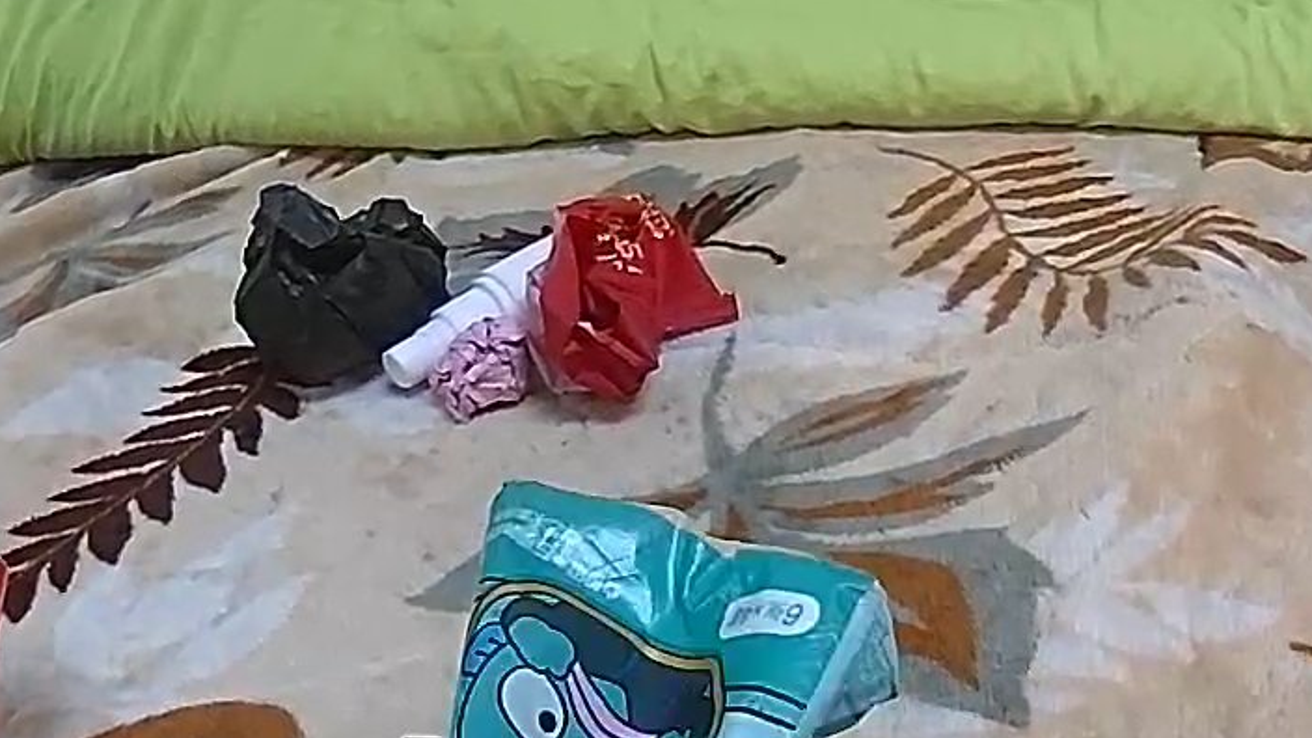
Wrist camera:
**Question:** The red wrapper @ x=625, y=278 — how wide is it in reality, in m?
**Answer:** 0.048 m

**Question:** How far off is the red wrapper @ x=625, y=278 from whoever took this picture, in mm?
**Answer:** 338 mm

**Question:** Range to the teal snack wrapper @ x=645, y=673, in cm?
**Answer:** 10.9 cm

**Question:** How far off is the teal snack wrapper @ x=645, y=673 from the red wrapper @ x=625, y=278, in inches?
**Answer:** 9.5 in

